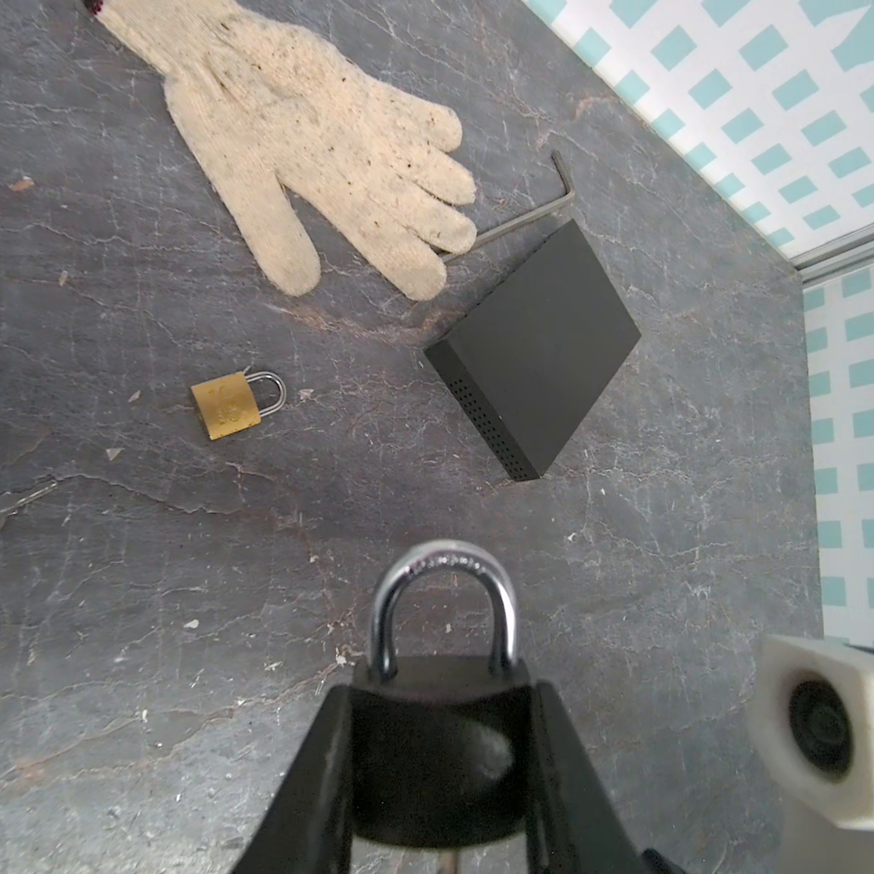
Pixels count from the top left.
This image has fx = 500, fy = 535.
- If the black padlock @ (442, 709) slid steadily leftward across the picture while the cream glove stayed put, would their side-to-side gap shrink at first?
- Yes
- With a dark bar growing down from the image's top, would the cream glove stay uncovered longer than the small brass padlock @ (228, 407)?
- No
- A robot computes the horizontal offset from the black padlock @ (442, 709) to the small brass padlock @ (228, 407) in image pixels, with x increasing rightward. Is that offset negative or positive?
- Negative
- If the camera may only move in a straight line, which of the cream glove or the black padlock @ (442, 709) is the shorter trip to bump?
- The black padlock
